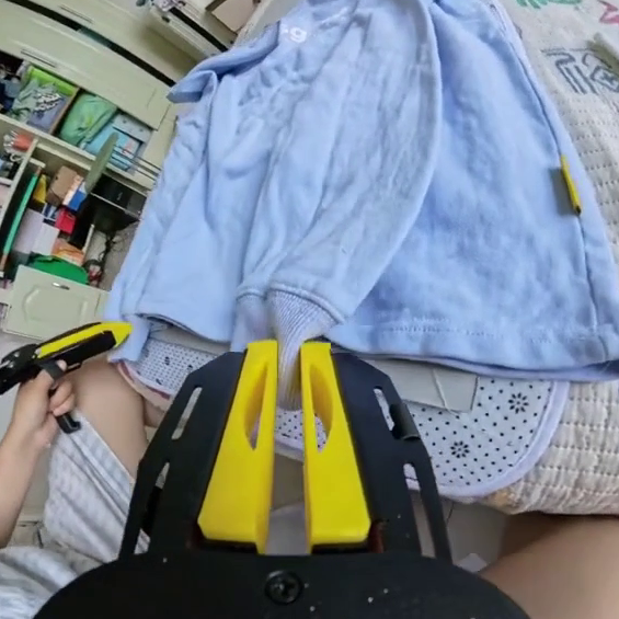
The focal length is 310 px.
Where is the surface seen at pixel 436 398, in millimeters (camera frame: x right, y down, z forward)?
(96, 64, 214)

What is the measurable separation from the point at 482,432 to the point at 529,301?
97 millimetres

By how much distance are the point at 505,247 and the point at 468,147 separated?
0.095m

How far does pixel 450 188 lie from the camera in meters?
0.228

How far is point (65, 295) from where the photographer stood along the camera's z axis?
2.099 metres

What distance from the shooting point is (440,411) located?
0.213m

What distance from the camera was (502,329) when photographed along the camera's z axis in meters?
0.188

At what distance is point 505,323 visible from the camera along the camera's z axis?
18.8 cm

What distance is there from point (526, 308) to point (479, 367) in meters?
0.053

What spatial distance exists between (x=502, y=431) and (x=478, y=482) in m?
0.043

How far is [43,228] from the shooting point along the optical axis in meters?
2.120

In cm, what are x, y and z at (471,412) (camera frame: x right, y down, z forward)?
(11.9, 7.1, 20.0)

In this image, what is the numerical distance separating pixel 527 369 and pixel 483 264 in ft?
0.262

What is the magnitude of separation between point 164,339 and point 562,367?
0.456 meters

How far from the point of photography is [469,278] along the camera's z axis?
0.209m

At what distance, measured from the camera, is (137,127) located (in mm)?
2401

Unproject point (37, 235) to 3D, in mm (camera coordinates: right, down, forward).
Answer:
(-2376, -758, 2079)

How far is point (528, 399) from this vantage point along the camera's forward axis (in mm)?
180
